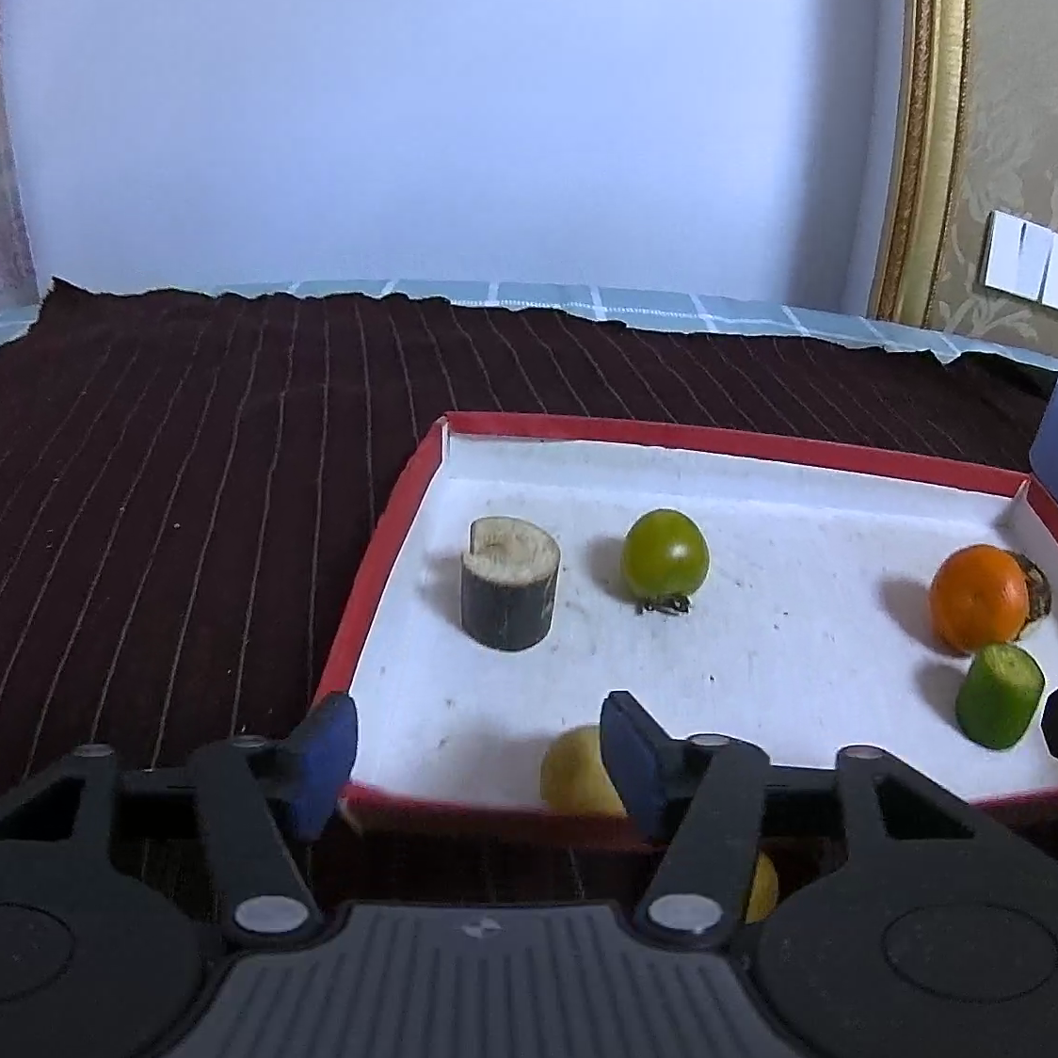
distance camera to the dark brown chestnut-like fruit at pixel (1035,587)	232mm.
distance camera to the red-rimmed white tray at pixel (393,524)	255mm.
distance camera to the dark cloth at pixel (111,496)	320mm.
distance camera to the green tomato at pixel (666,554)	249mm.
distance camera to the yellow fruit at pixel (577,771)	178mm.
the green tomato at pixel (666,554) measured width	34mm.
